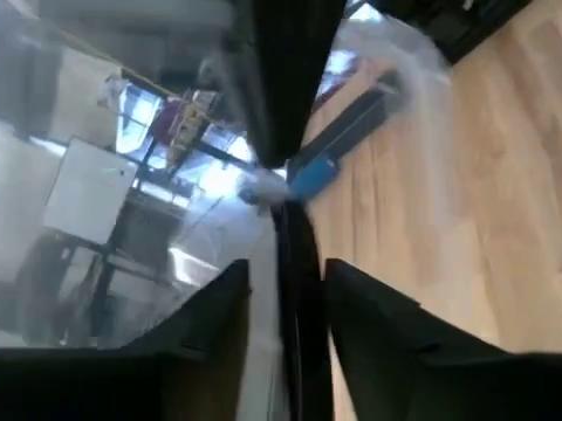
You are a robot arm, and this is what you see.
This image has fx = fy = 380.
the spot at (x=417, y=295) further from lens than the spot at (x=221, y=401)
Yes.
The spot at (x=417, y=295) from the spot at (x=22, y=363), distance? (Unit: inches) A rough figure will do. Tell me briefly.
They're about 17 inches apart.
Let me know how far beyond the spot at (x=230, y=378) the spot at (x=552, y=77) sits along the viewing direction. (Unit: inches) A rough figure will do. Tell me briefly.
Estimated 12 inches.
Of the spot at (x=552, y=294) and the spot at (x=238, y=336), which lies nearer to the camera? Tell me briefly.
The closer one is the spot at (x=238, y=336).
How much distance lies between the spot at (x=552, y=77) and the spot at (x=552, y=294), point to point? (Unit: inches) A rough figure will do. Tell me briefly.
Estimated: 8 inches.
